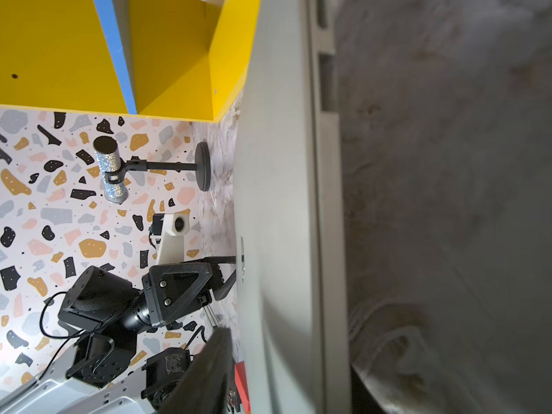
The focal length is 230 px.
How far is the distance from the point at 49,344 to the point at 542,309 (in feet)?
3.131

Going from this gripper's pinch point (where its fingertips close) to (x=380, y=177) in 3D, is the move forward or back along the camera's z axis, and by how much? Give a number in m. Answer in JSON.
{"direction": "forward", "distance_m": 0.031}

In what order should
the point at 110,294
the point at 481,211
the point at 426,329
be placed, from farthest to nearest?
the point at 110,294 → the point at 426,329 → the point at 481,211

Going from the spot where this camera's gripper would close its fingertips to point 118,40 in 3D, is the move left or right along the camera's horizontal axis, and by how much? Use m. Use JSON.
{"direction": "left", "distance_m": 0.144}

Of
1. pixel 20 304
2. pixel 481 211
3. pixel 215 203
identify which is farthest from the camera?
pixel 20 304

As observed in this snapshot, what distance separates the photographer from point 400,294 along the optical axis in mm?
121

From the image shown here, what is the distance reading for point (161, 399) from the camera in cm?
38.4

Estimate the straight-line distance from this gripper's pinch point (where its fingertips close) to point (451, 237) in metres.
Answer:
0.083

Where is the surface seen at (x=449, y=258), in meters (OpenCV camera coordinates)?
(0.072, 0.020, 0.098)

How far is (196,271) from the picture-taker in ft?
0.968

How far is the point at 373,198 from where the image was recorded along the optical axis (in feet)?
0.433

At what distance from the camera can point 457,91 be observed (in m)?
0.092

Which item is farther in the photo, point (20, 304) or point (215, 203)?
point (20, 304)

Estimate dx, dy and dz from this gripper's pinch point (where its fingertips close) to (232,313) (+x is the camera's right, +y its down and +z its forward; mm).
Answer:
(-83, 141, 353)

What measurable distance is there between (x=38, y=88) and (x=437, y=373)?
49.3cm

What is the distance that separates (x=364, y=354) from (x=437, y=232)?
0.089 metres

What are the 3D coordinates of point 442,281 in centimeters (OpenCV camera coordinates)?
(7.2, 3.0, 10.1)

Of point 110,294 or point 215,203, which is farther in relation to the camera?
point 215,203

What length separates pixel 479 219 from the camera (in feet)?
0.289

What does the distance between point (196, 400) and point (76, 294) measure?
0.337 meters

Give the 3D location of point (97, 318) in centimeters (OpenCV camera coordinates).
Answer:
(-24.2, 14.0, 30.9)

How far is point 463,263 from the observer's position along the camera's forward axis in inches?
3.69

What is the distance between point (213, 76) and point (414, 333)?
422 mm

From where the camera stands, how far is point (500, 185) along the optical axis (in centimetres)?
8.3

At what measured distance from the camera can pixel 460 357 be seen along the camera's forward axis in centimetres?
9.8

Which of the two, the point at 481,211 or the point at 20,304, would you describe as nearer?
the point at 481,211

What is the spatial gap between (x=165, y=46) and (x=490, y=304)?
47.2 centimetres
